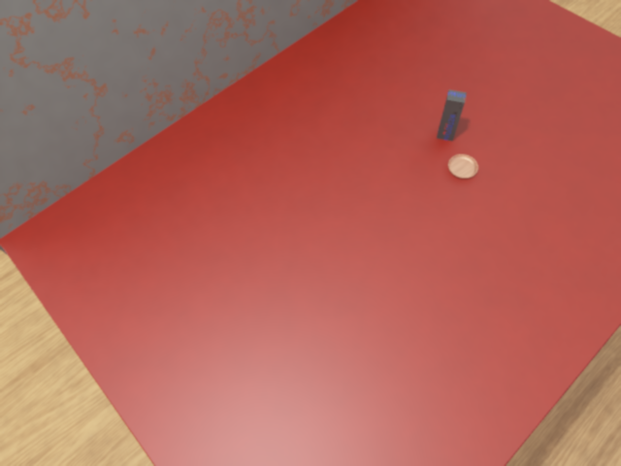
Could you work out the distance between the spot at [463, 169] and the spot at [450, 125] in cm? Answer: 10cm
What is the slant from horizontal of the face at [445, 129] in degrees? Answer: 90 degrees
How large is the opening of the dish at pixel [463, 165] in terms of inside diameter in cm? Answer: 6cm
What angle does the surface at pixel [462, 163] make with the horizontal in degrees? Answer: 1 degree
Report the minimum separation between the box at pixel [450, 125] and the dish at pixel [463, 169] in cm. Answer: 4cm
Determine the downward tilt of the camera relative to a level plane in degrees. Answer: 61 degrees
